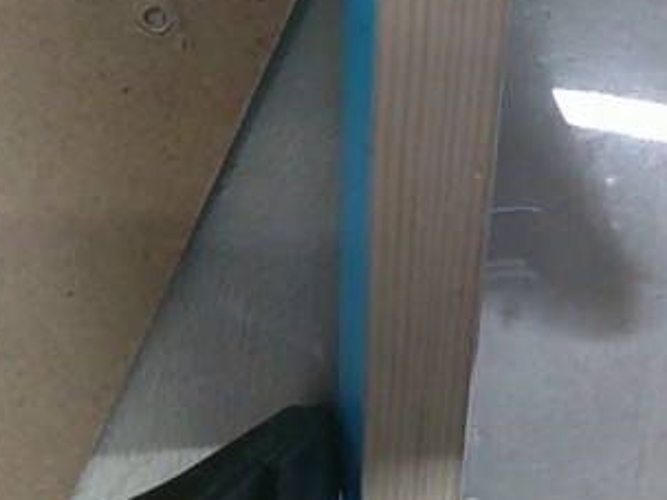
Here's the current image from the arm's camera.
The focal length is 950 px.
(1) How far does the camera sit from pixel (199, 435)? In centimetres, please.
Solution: ~15.2 cm
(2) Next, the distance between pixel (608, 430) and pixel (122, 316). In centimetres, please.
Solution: ~8.5 cm
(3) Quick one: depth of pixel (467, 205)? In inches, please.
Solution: ~4.8 in
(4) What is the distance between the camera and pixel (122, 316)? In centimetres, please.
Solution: ~13.8 cm
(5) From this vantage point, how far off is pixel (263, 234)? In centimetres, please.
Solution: ~13.7 cm
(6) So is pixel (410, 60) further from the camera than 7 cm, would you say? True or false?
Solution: true
